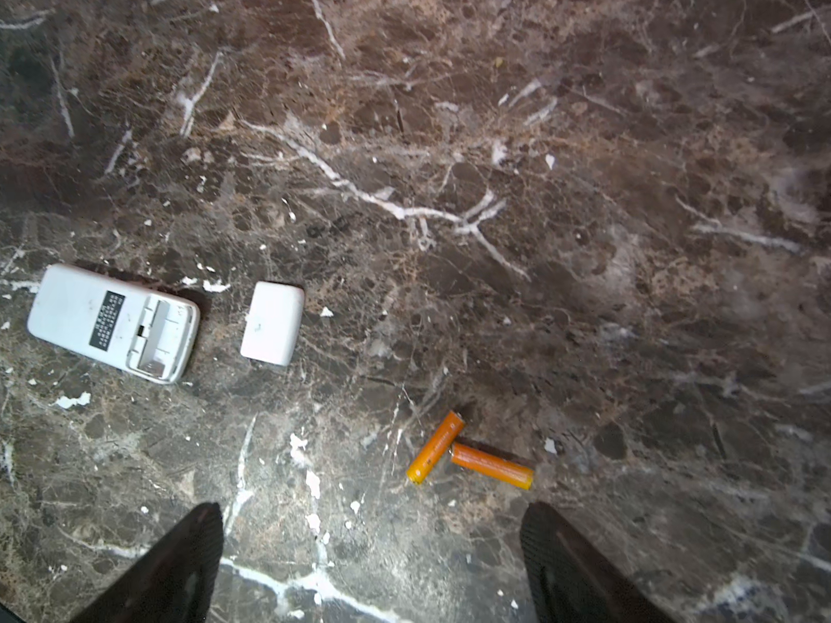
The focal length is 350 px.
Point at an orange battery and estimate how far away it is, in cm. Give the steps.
Location: (451, 427)
Edge pixels: (411, 480), (459, 415)
Size in pixels = sqrt((459 - 411)**2 + (480 - 415)**2) = 81 px
Actual size ~ 4.3 cm
Depth = focal length * actual size / size in pixels = 350 * 4.3 / 81 = 18.6 cm
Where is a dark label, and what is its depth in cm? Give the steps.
Location: (111, 306)
Edge pixels: (97, 347), (115, 293)
Size in pixels = sqrt((115 - 97)**2 + (347 - 293)**2) = 57 px
Actual size ~ 3.7 cm
Depth = focal length * actual size / size in pixels = 350 * 3.7 / 57 = 22.7 cm
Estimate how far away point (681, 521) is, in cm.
17.4
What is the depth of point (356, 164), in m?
0.24
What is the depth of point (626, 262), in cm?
19.7
